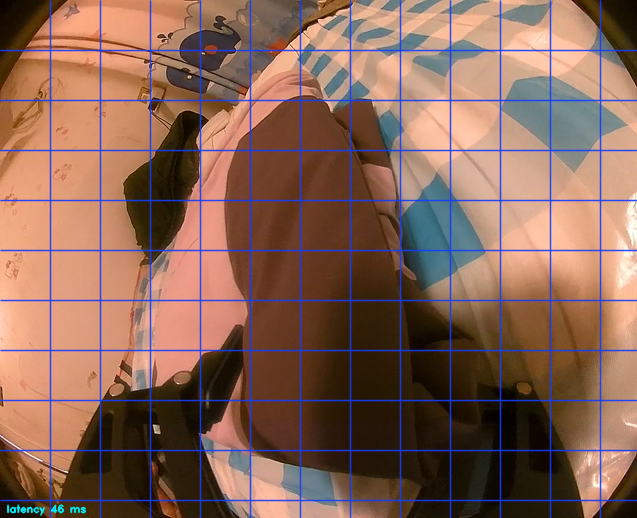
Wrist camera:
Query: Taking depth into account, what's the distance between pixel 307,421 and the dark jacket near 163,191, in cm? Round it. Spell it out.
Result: Ninety-six centimetres.
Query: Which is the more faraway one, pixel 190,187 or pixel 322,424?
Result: Pixel 190,187.
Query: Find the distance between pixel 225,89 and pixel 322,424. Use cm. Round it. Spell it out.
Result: One hundred six centimetres.
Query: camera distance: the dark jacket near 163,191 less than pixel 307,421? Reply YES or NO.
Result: NO.
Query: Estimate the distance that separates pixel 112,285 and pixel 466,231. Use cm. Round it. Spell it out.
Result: One hundred six centimetres.
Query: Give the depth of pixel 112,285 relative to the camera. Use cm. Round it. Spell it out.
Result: Seventy centimetres.
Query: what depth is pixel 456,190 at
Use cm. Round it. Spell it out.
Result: Eleven centimetres.
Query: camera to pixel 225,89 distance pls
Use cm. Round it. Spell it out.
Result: Seventy-two centimetres.
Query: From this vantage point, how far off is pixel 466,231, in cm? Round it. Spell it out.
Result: Ten centimetres.
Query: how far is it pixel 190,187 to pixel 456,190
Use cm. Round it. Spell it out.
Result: Eighty-eight centimetres.
